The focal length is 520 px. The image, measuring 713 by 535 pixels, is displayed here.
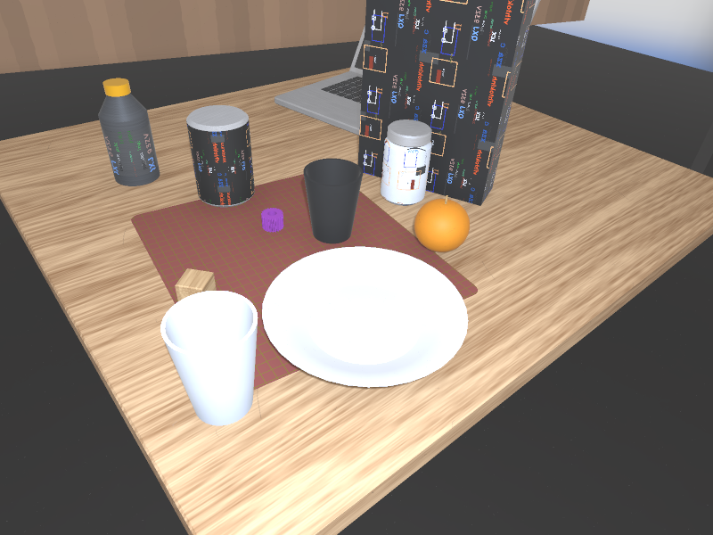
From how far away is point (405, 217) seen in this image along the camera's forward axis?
67.9 centimetres

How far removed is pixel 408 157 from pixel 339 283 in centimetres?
19.9

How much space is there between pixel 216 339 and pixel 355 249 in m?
0.20

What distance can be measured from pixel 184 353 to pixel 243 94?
2.481ft

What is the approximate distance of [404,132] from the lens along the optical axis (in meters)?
0.65

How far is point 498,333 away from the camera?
1.694ft

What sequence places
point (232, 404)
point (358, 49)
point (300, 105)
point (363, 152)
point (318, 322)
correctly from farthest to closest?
point (358, 49) > point (300, 105) > point (363, 152) > point (318, 322) > point (232, 404)

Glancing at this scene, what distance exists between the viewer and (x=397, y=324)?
1.689 ft

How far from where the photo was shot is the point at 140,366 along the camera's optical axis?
0.46 meters

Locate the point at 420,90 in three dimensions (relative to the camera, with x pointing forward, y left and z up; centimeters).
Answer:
(66.1, -8.1, 22.4)

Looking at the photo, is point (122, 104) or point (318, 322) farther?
point (122, 104)

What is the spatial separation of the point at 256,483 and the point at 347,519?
2.80 inches

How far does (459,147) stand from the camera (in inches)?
26.70

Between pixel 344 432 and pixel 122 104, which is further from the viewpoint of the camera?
pixel 122 104

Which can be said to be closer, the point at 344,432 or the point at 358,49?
the point at 344,432

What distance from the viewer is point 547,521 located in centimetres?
118.7

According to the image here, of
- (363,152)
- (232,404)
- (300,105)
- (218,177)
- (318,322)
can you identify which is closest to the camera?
(232,404)

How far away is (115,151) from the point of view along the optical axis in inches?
26.72

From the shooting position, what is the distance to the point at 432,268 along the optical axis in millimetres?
554

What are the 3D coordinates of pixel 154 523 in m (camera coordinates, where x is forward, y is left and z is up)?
(1.142, 0.441, -0.559)

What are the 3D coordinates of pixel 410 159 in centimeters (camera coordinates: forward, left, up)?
(65.3, -6.7, 13.5)

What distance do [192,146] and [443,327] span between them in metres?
0.37

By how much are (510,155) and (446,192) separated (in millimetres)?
186
